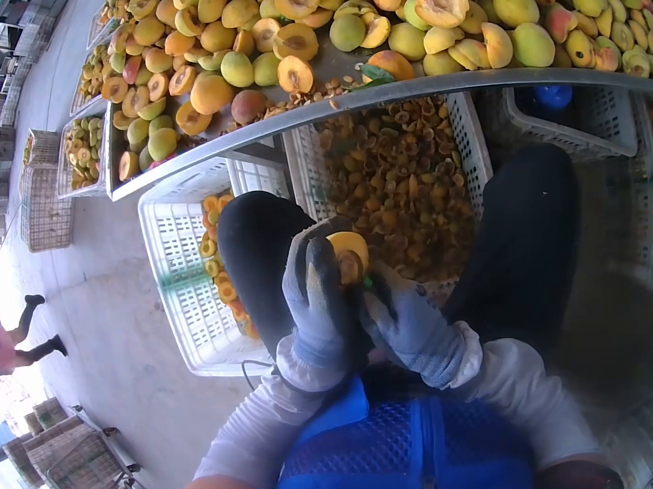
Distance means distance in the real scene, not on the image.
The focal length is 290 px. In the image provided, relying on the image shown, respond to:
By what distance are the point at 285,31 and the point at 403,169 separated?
1.337 feet

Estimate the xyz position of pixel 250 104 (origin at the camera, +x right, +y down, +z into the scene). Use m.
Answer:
(-0.113, -0.210, 0.385)

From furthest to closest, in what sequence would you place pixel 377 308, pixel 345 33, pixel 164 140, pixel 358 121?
pixel 358 121, pixel 164 140, pixel 345 33, pixel 377 308

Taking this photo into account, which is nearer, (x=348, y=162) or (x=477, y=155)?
(x=477, y=155)

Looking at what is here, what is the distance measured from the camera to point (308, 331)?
0.255 metres

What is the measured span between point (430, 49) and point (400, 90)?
80 mm

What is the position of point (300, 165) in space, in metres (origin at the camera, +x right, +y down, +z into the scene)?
(-0.051, -0.154, 0.547)

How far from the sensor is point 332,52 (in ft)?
1.198

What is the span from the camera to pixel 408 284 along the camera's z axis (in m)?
0.257

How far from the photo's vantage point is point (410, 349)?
239 millimetres

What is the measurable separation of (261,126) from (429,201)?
0.418m

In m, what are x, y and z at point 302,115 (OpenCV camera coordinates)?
(-0.030, -0.165, 0.340)

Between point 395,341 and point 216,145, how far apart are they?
13.72 inches

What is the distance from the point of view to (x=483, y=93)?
23.71 inches

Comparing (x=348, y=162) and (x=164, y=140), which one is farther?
(x=348, y=162)

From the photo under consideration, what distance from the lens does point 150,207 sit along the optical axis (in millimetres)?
719

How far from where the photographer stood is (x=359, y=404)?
0.819 feet

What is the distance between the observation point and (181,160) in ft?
1.337

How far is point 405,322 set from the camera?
240 mm

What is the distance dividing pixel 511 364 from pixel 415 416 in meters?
0.130

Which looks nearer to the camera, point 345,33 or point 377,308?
point 377,308

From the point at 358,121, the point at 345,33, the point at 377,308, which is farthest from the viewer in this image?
the point at 358,121

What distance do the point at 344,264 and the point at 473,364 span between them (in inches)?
6.30
